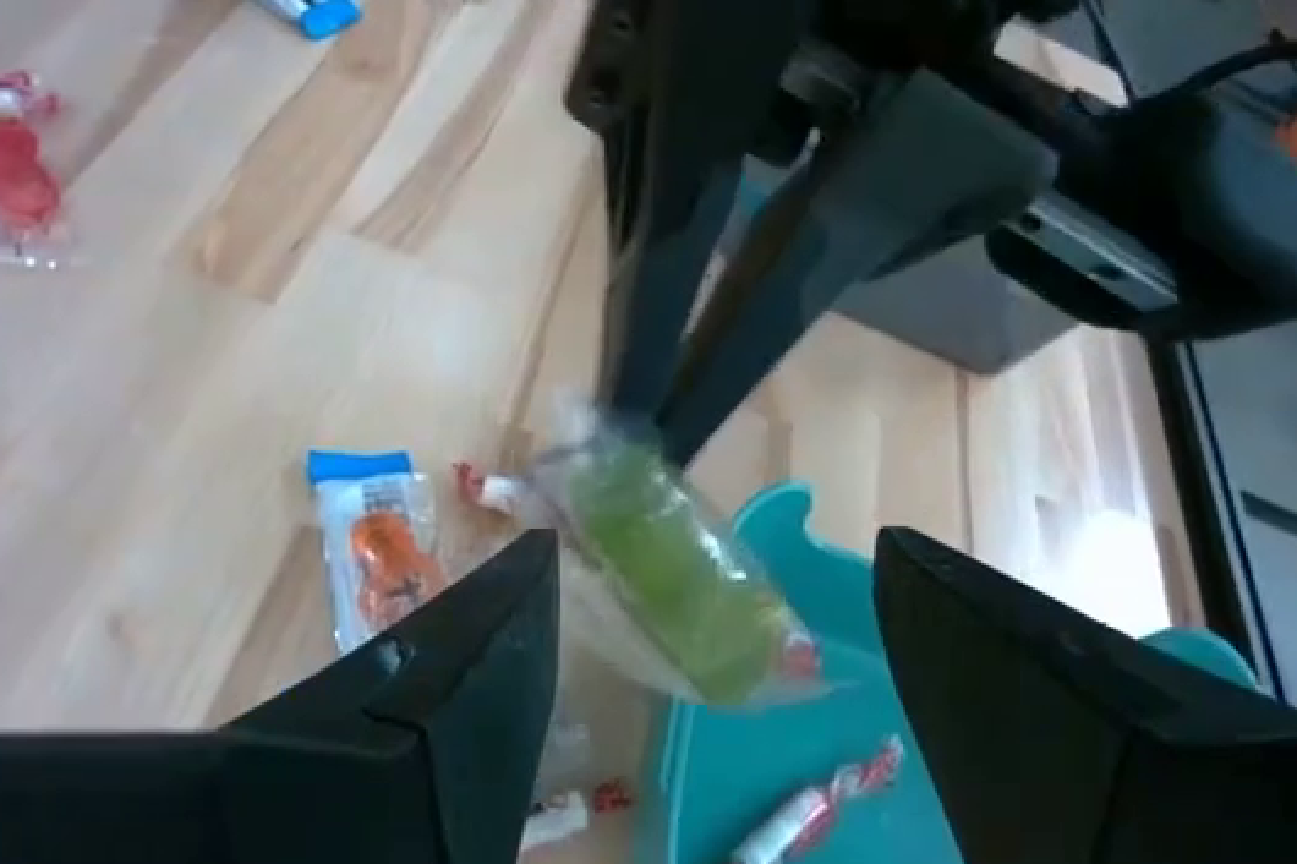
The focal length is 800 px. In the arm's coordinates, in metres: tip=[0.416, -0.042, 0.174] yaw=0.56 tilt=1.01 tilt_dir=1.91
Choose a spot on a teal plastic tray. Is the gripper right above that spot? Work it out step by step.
Teal plastic tray: pixel (730, 759)
Going straight down, the gripper lands at: (724, 588)
Error right in the image ≈ 0.071 m
Error up in the image ≈ 0.017 m, after correcting for the viewing angle (in raw pixels, the point is below the landing spot)
Image right, in the arm's axes = (cos(yaw), sin(yaw)) = (cos(0.56), sin(0.56)) = (0.847, 0.531)
Image up, in the arm's axes = (-sin(yaw), cos(yaw)) = (-0.531, 0.847)
Move = error right · image right + error up · image up = 0.071 · (0.847, 0.531) + 0.017 · (-0.531, 0.847) = (0.051, 0.052) m
Goal = tip + move = (0.416, -0.042) + (0.051, 0.052) = (0.467, 0.010) m
Distance to move = √(0.051² + 0.052²) = 0.073 m
Lined up (within 0.02 m)? 0.073 ≥ 0.02, so no
